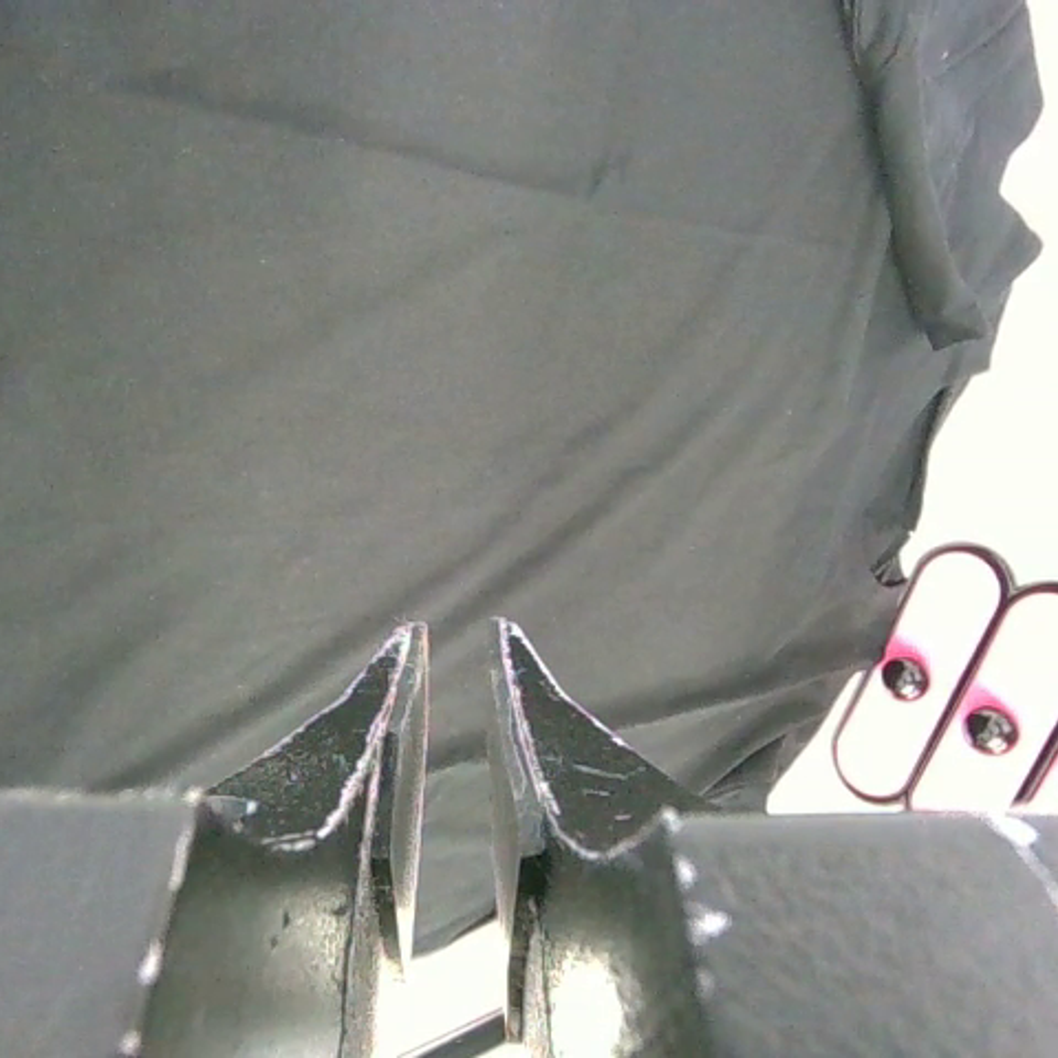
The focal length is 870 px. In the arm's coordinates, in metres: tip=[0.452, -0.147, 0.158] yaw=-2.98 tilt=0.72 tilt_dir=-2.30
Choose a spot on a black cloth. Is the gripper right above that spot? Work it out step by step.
Black cloth: at (201, 342)
Where the gripper would land: (188, 423)
Error right in the image ≈ 0.007 m
Error up in the image ≈ 0.023 m
Image right, in the arm's axes = (cos(yaw), sin(yaw)) = (cos(-2.98), sin(-2.98)) = (-0.987, -0.161)
Image up, in the arm's axes = (-sin(yaw), cos(yaw)) = (0.161, -0.987)
Move = error right × image right + error up × image up = 0.007 × (-0.987, -0.161) + 0.023 × (0.161, -0.987) = (-0.003, -0.024) m
Target = tip + move = (0.452, -0.147) + (-0.003, -0.024) = (0.449, -0.171) m
Distance to move = √((-0.003)² + (-0.024)²) = 0.024 m
Lined up (within 0.02 m)? 0.024 ≥ 0.02, so no
